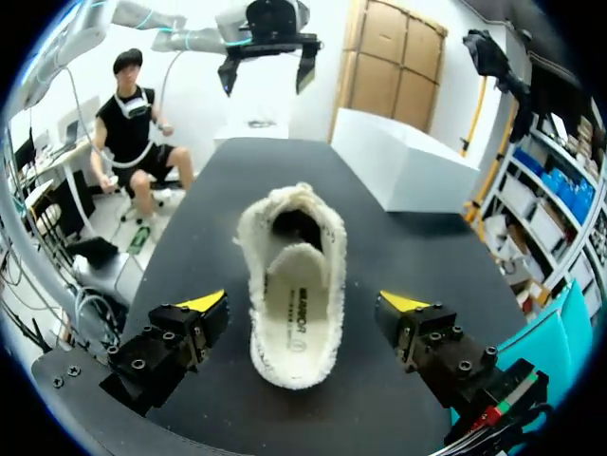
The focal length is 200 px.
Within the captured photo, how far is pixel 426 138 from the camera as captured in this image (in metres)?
0.520

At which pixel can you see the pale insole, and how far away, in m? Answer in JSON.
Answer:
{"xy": [295, 317], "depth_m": 0.168}

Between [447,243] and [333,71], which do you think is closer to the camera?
[447,243]

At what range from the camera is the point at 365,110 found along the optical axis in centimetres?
119.4

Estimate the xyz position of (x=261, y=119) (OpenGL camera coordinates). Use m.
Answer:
(-0.324, 0.798, -1.349)

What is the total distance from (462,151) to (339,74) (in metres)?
1.073

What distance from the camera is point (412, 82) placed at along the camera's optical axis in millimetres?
1050

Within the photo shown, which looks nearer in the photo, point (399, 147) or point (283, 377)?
point (283, 377)

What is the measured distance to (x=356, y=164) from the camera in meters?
0.497

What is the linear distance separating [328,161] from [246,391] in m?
0.533

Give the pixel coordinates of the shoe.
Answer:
(293, 285)

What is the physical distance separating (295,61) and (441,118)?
132.3cm

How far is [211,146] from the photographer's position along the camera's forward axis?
1465 millimetres

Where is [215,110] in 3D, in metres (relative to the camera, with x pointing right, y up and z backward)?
(-0.683, 0.883, -1.266)

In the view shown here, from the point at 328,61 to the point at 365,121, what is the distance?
3.651ft

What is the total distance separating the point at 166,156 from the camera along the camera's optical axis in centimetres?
102.4

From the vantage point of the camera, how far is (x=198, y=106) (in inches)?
47.92

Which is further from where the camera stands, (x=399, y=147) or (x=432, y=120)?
(x=432, y=120)

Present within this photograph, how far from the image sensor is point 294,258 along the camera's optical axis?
0.167 meters
